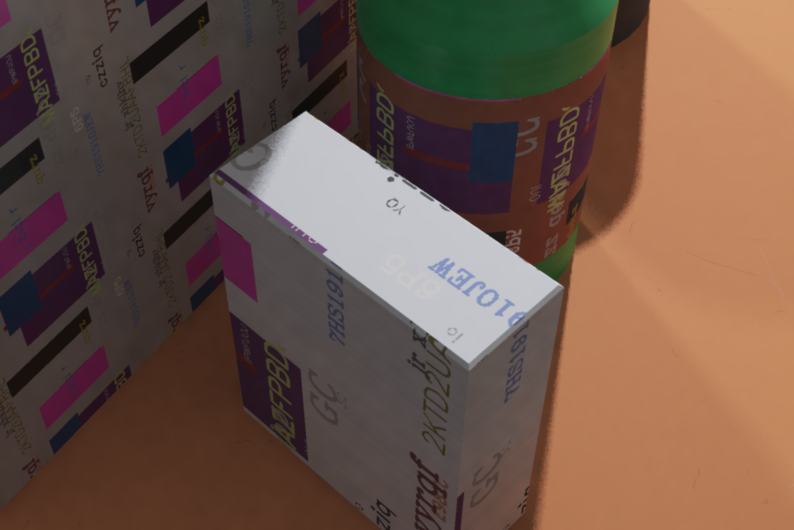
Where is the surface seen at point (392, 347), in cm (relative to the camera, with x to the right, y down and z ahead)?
(-0.1, 1.6, 23.3)

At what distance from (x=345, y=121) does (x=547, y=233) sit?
7.8 cm

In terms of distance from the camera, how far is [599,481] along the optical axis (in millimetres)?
300

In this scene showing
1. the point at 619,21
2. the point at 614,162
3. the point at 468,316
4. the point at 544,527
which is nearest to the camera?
the point at 468,316

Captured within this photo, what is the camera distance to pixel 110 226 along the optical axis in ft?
0.924

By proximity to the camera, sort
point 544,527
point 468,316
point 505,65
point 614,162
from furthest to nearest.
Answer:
point 614,162 → point 544,527 → point 505,65 → point 468,316

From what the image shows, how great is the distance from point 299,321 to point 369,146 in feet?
0.232

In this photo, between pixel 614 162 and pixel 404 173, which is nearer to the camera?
pixel 404 173

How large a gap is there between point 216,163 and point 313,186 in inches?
2.82

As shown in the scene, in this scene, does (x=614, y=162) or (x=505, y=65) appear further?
(x=614, y=162)

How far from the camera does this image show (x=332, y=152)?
0.827 feet

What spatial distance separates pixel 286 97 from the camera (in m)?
0.327

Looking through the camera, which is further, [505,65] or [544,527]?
[544,527]

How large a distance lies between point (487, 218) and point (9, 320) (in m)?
0.117

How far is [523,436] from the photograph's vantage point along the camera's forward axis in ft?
0.853

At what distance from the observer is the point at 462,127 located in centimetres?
28.4

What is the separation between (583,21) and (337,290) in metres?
0.087

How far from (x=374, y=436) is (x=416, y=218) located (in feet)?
0.170

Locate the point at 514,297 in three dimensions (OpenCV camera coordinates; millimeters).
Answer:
(22, 6, 227)

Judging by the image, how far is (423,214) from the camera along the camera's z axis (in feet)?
0.790

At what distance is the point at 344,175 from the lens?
0.248m

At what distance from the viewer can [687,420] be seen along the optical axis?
0.312m

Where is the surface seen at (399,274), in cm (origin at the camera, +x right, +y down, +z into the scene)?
(0.0, 0.2, 23.0)
